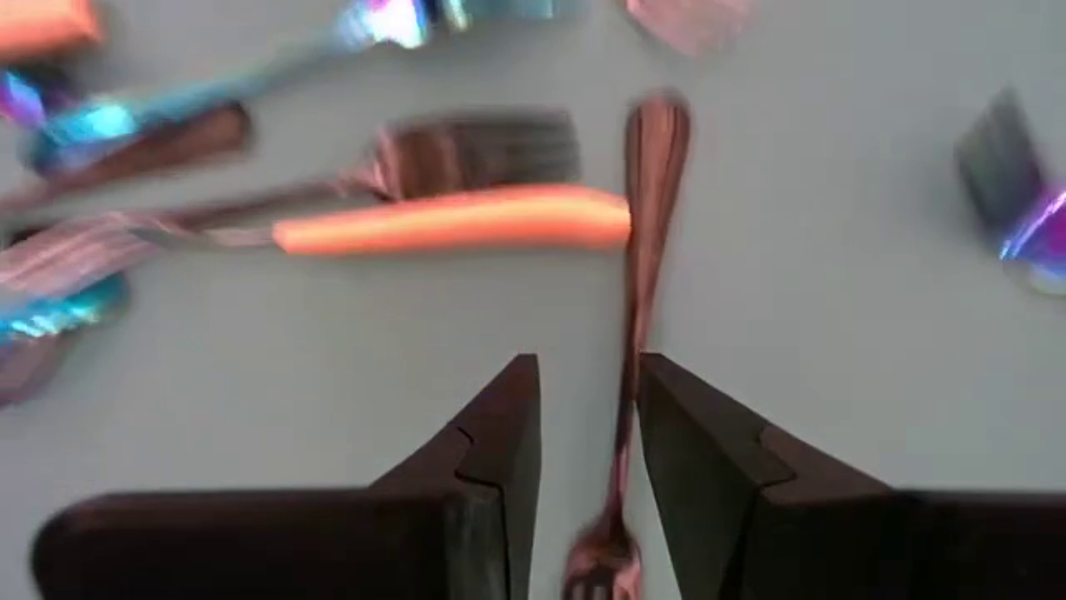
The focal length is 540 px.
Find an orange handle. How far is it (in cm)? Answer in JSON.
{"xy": [520, 215], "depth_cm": 16.7}
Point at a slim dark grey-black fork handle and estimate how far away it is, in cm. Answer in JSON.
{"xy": [660, 122], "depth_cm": 17.6}
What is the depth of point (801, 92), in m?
0.172
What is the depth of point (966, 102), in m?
0.167
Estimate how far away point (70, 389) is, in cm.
19.6
